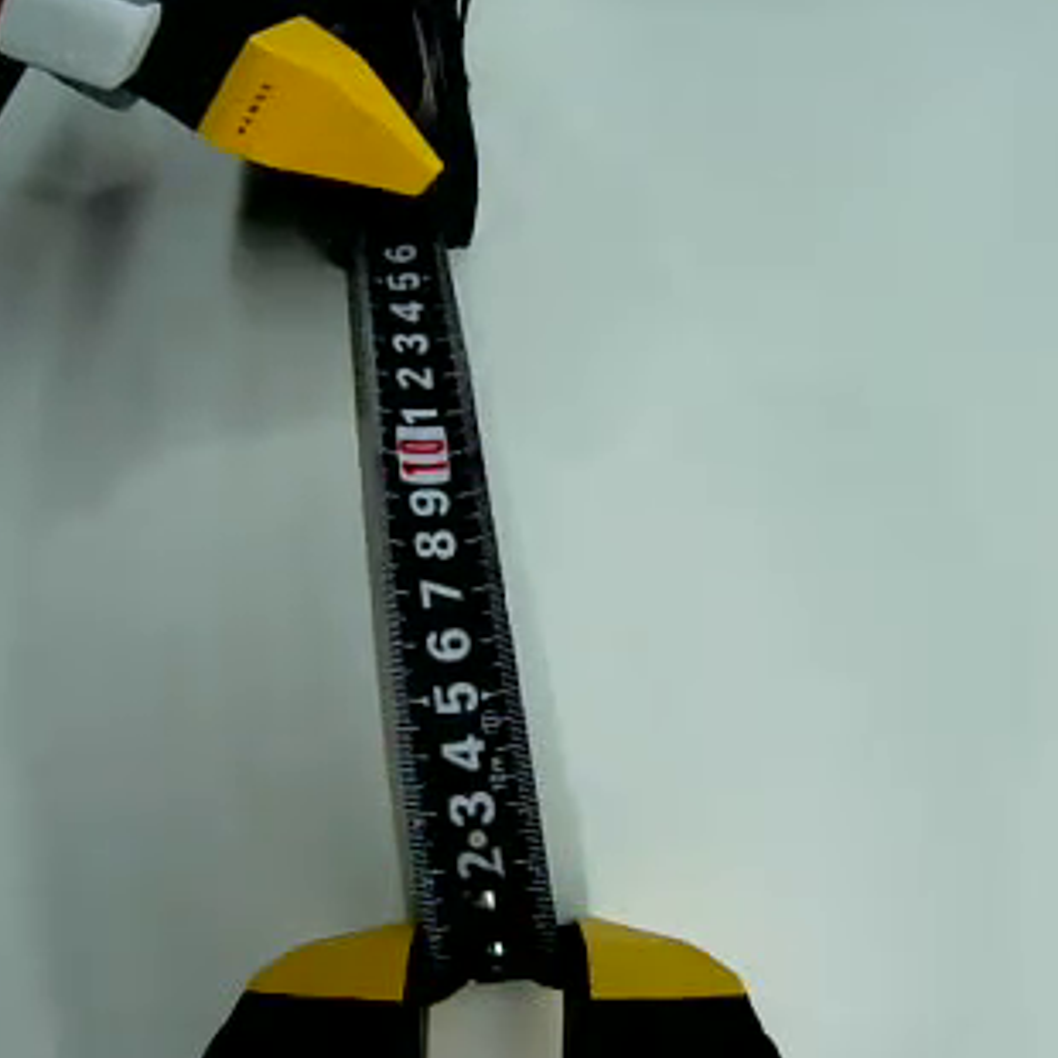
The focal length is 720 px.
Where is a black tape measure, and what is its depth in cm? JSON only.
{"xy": [459, 728], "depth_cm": 11.7}
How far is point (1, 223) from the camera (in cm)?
19.7
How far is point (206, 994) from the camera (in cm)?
12.1
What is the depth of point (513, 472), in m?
0.15
